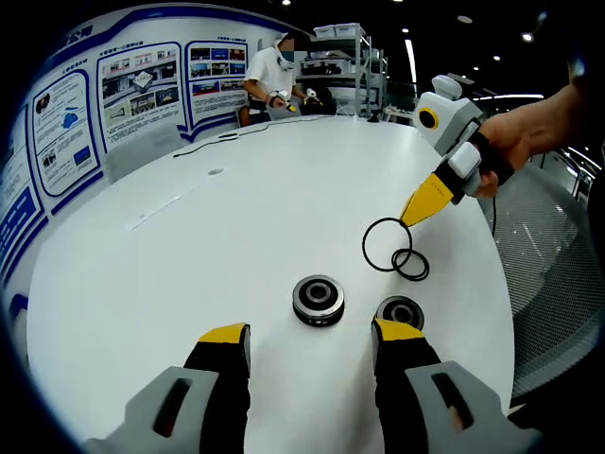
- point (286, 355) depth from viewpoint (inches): 5.2
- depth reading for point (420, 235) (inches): 9.4
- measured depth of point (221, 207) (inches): 11.9
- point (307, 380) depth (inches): 4.5
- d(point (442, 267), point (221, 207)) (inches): 12.9
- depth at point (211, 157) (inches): 22.1
